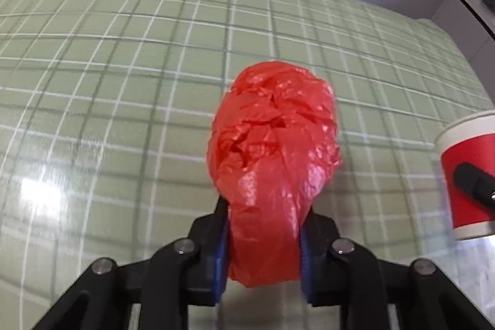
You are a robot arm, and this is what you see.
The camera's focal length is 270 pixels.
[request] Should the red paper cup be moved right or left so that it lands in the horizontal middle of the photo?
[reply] Left
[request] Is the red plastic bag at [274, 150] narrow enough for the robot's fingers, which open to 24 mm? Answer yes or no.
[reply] No
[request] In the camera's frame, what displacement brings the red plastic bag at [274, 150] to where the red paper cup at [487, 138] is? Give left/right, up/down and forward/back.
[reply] 139 mm to the right, 1 mm up and 30 mm forward
